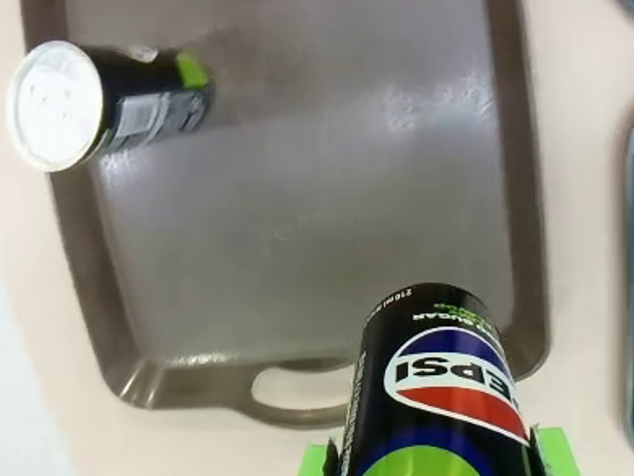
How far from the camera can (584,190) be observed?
30.7cm

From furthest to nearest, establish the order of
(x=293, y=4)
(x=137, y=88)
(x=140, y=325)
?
(x=140, y=325), (x=293, y=4), (x=137, y=88)

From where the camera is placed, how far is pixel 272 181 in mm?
339

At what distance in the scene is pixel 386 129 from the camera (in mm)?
319

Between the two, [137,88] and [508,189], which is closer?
[137,88]

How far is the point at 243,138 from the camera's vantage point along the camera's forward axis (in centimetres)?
33.6

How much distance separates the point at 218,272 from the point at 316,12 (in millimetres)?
165

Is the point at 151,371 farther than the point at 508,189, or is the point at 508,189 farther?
the point at 151,371

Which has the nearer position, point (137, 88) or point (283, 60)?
point (137, 88)

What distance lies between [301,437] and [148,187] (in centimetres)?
19.4

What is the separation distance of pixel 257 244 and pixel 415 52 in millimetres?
143

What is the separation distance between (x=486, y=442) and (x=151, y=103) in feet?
0.70

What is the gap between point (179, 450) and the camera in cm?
41.0

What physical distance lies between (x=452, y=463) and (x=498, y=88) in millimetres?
243

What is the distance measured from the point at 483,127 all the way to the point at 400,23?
72 mm

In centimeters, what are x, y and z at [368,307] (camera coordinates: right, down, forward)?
(3.0, 4.2, 34.8)

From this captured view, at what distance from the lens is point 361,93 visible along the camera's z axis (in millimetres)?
316

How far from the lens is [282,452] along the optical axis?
39.2 cm

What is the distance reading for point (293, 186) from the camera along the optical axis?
338 mm

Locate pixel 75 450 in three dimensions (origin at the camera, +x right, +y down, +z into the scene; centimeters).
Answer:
(-20.4, 16.7, 43.6)

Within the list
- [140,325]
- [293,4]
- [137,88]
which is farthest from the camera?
[140,325]

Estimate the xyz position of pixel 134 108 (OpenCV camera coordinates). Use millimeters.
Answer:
(-81, -58, 247)

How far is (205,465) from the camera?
40.9 cm
